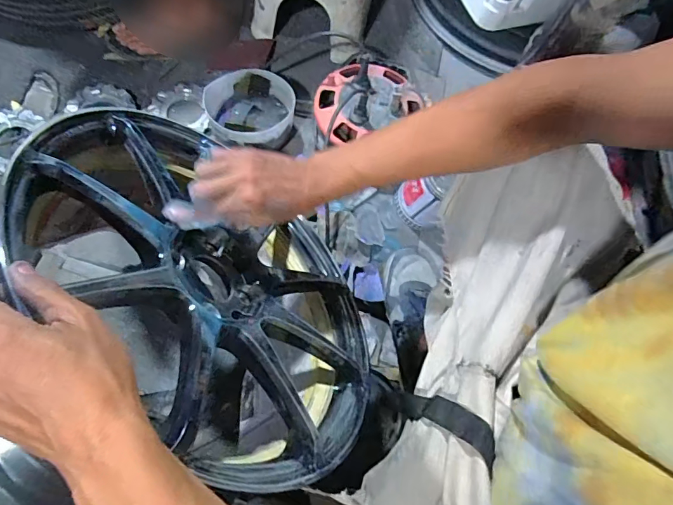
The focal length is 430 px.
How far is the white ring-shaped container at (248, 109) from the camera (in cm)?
84.0
